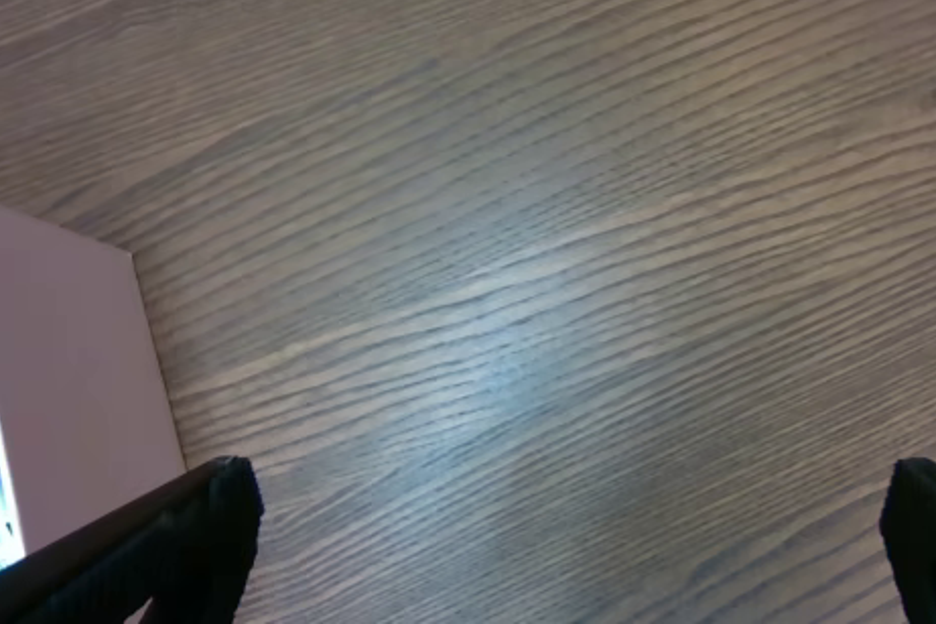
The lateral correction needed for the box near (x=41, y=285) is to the left.
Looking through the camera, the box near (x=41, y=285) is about 26 centimeters away.
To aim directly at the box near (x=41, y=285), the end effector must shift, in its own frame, down.
